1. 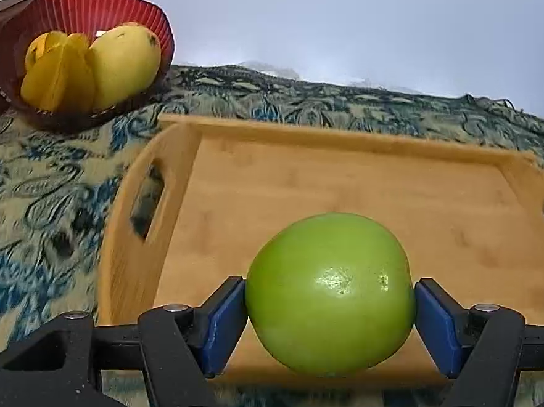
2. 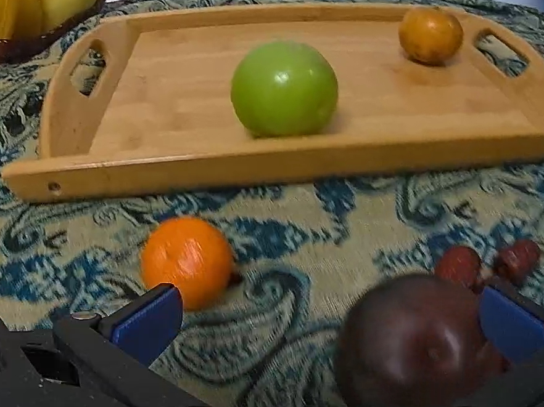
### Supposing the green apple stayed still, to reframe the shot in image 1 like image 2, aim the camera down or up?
down

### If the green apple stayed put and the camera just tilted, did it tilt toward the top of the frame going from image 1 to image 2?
no

